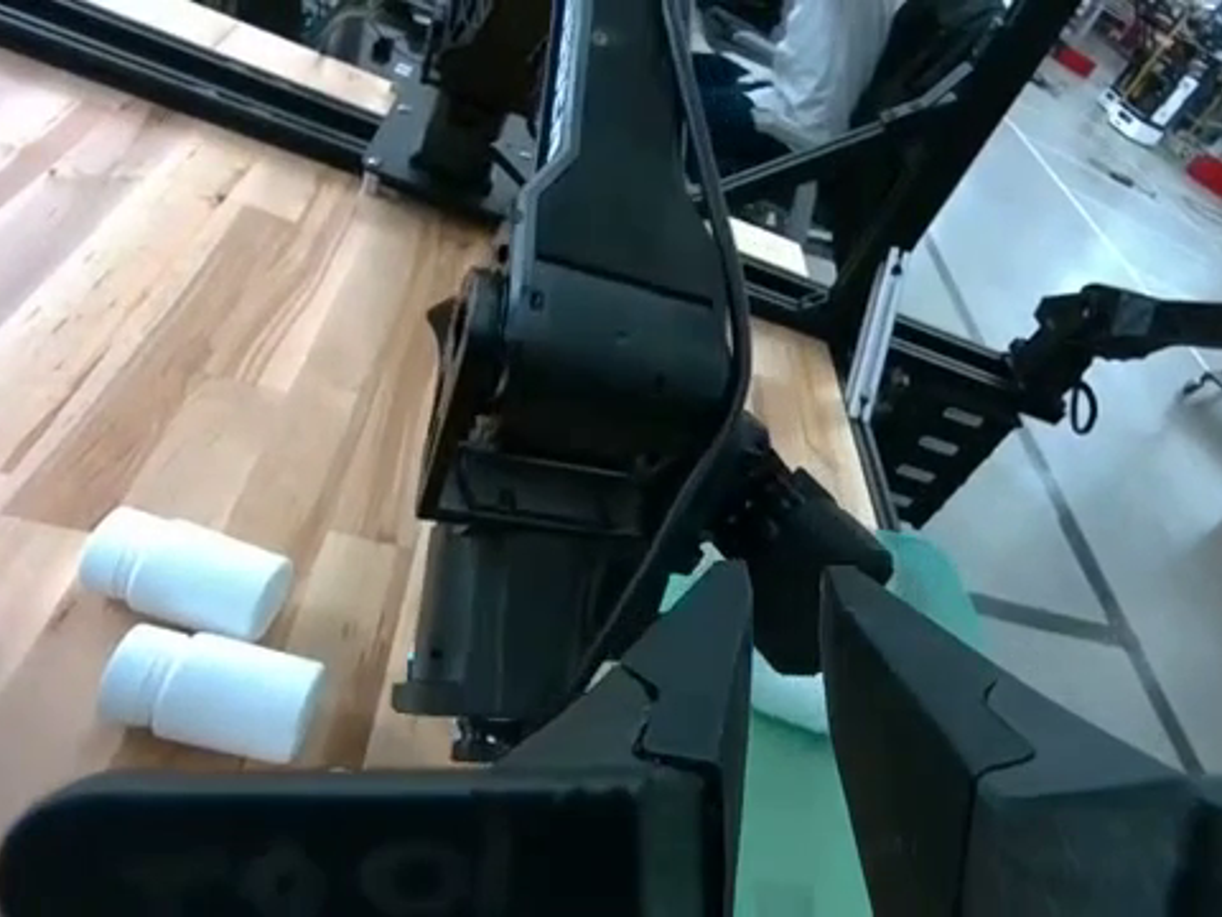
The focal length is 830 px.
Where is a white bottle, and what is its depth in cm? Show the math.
Pixel: (222, 696)
Endpoints: (198, 744), (223, 637)
Apparent size = √((223 − 198)² + (744 − 637)²) = 110 px
Real size ≈ 4.0 cm
Depth = focal length × real size / apparent size = 830 × 4.0 / 110 = 30.2 cm
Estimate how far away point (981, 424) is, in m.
0.85
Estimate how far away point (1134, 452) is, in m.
3.06
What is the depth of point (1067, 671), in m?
2.00
